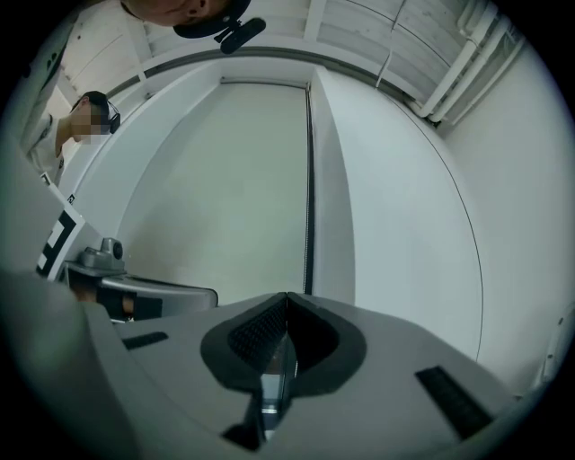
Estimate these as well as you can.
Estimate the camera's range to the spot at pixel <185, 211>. Roughly 0.380 m.
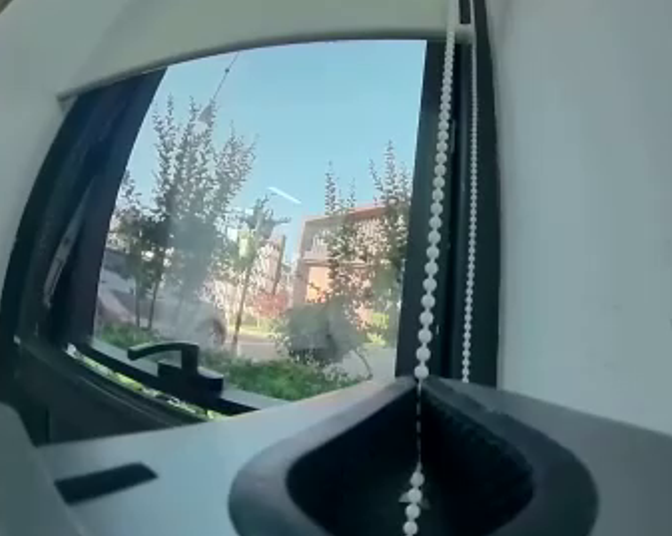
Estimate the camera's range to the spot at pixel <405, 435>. Roughly 0.094 m.
